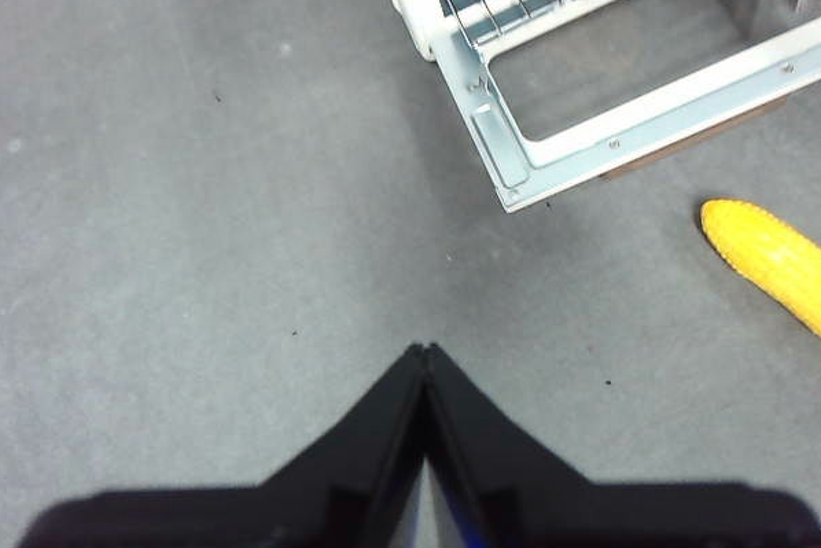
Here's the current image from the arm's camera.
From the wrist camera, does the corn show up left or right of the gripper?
right
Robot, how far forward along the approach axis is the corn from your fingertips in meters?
0.233
